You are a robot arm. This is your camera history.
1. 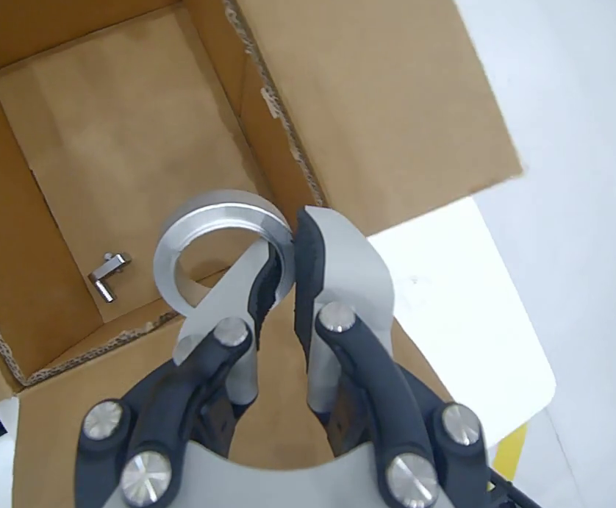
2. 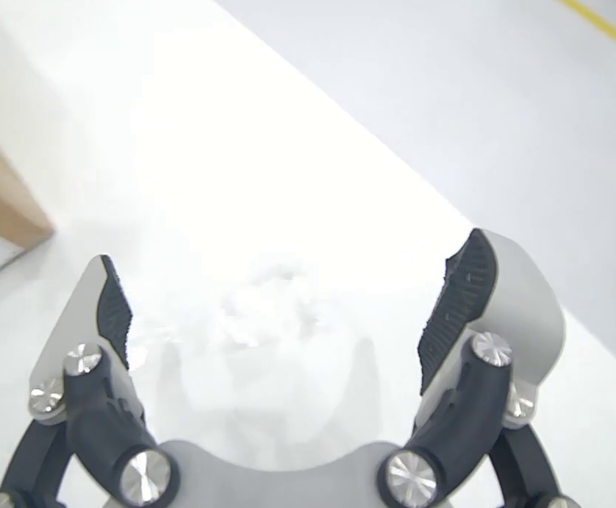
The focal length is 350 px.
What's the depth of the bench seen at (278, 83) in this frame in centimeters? 27.1 cm
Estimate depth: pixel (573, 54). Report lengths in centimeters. 129.7 cm
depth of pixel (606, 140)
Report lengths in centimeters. 116.0 cm
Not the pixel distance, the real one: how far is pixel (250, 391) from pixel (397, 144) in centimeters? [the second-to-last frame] 18.0 cm
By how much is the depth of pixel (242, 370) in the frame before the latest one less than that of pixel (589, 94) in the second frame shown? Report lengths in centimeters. 114.2 cm
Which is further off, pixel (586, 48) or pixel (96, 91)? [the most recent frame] pixel (586, 48)
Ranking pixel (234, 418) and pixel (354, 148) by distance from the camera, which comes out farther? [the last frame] pixel (354, 148)
